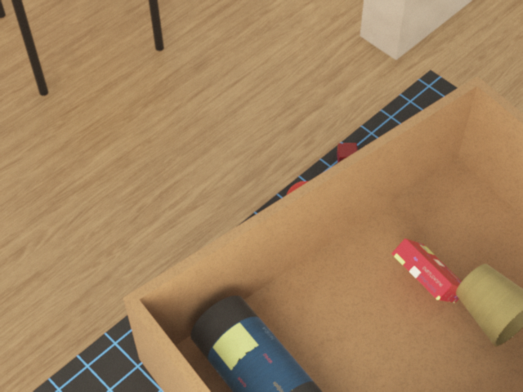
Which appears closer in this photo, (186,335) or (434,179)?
(186,335)

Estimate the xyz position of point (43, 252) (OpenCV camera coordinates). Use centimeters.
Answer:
(-57.1, 14.9, 241.0)

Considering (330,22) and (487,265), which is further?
(330,22)

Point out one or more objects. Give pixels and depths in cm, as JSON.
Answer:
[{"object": "box", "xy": [428, 269], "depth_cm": 124.6}]

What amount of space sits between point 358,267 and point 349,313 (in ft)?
0.252

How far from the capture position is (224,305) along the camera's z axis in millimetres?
1198

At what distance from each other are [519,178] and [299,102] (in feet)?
4.641

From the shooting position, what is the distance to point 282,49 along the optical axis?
9.306 ft

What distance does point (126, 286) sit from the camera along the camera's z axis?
234.9 cm

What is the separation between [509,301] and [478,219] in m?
0.204

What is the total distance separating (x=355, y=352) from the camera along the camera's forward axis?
1253mm

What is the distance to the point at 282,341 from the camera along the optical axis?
1.263 meters

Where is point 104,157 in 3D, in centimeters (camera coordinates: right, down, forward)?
(-44.4, -11.0, 259.5)

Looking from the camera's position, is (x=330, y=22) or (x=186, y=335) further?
(x=330, y=22)

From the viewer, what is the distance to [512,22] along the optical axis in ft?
9.504

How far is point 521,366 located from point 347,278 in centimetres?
26.5

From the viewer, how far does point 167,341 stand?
3.543ft

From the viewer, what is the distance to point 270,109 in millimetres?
2693
